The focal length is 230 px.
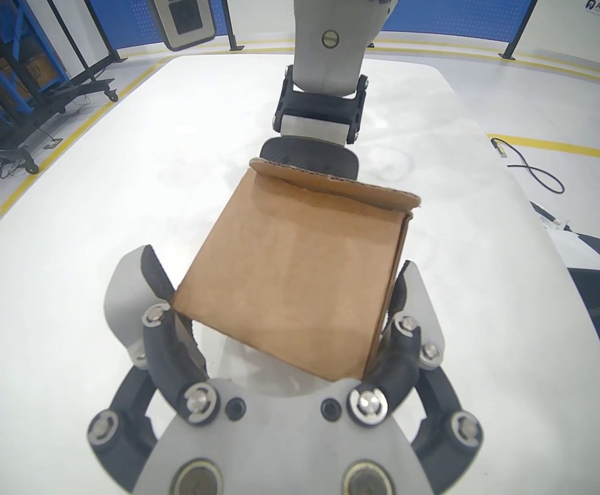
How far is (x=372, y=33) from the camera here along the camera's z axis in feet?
0.34

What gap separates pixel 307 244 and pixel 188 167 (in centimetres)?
23.2

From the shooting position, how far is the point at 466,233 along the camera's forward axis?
0.21 m

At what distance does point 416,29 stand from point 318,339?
3.46m

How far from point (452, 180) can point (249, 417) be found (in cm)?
30.5

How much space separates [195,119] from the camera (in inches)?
12.97

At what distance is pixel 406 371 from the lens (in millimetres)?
69

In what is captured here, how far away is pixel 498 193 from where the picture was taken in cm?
23.7

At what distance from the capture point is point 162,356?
0.07 metres

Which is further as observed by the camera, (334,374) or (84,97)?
(84,97)

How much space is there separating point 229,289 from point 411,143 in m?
0.32

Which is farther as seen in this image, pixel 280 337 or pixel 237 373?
pixel 237 373

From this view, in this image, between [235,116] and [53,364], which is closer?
[53,364]

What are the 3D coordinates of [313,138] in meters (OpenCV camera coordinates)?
(0.017, -0.071, 0.141)

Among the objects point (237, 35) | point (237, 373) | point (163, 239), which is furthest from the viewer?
point (237, 35)

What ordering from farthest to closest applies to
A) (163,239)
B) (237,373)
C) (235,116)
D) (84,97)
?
(84,97) → (235,116) → (163,239) → (237,373)

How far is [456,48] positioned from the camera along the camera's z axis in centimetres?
221.0

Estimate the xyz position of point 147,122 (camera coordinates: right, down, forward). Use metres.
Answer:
(-0.212, -0.198, 0.330)

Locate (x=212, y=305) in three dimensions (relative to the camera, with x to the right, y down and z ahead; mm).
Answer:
(-30, 22, 91)

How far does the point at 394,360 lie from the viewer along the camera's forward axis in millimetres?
72

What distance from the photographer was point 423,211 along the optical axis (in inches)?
8.81

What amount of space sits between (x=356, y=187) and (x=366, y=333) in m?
0.06

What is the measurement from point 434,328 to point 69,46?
350.5cm
